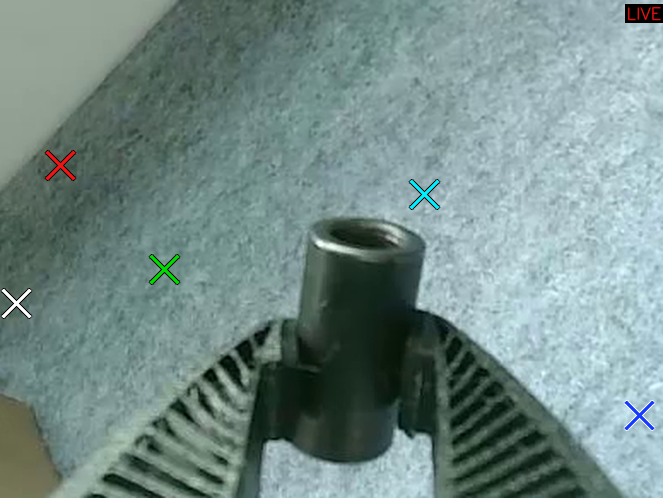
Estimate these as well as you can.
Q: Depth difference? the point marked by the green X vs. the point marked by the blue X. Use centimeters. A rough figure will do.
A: 13
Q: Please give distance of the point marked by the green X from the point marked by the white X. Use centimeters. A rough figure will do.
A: 9
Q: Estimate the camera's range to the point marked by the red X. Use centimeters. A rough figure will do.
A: 39
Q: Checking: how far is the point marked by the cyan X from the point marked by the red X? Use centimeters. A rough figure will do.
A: 22
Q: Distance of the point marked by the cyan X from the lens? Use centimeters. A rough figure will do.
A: 25
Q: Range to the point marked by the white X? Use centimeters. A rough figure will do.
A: 36
